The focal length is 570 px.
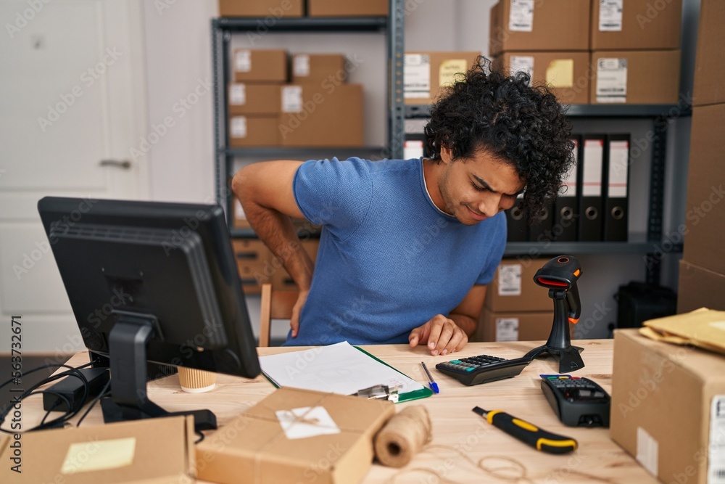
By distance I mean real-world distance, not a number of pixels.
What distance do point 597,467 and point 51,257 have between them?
304 cm

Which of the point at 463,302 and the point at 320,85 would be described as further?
the point at 320,85

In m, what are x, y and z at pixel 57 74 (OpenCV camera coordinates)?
(-1.62, -0.89, 3.01)

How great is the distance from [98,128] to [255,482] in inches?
114

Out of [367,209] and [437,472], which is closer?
[437,472]

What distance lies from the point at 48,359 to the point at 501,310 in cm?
240

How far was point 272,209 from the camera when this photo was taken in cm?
150

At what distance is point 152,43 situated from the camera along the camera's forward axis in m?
3.12

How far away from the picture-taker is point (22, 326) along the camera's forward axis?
3092 mm

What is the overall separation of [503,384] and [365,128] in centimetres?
242

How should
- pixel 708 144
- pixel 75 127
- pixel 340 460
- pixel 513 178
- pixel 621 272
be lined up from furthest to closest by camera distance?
pixel 75 127 > pixel 621 272 > pixel 708 144 > pixel 513 178 > pixel 340 460

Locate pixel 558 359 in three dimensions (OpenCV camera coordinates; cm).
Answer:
(39, 23, 112)

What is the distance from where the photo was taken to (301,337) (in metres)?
1.48

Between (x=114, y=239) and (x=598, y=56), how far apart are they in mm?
1859

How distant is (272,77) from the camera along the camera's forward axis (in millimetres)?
2809

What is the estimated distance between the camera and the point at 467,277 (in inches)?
56.4

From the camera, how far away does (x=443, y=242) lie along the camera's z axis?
4.55 feet

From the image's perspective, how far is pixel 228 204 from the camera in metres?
3.12

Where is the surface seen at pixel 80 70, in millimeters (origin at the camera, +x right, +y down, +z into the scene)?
(-1504, -915, 3025)

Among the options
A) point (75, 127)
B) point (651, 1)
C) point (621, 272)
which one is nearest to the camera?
point (651, 1)

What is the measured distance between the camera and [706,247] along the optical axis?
1484 mm

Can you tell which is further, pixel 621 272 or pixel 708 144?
pixel 621 272

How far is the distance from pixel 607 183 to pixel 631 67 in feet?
1.40
